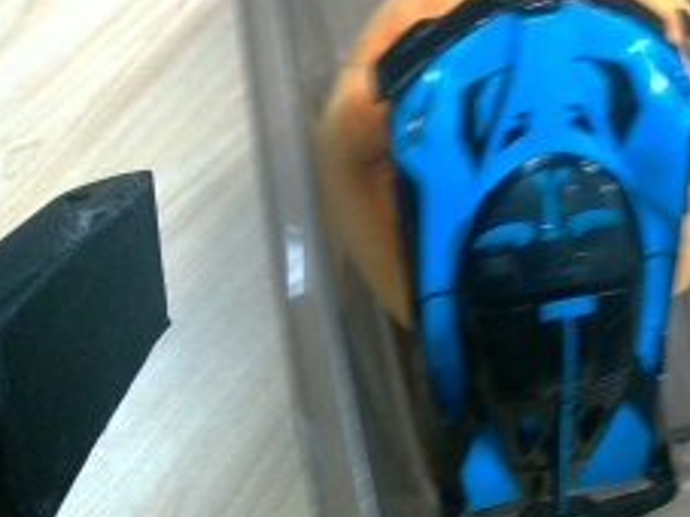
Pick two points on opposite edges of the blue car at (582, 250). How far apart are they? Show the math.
True size ≈ 5.7 cm
Opposite edges: (411, 275), (679, 237)
Apparent size = √((679 - 411)² + (275 - 237)²) = 271 px
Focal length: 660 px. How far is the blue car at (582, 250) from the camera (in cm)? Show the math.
Distance from the camera = focal length × true size / apparent size = 660 × 5.7 / 271 = 13.9 cm
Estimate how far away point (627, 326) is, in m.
0.14
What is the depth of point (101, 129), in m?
0.28
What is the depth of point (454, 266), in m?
0.14
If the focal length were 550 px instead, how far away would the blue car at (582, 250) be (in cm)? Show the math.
Distance from the camera = focal length × true size / apparent size = 550 × 5.7 / 271 = 11.6 cm
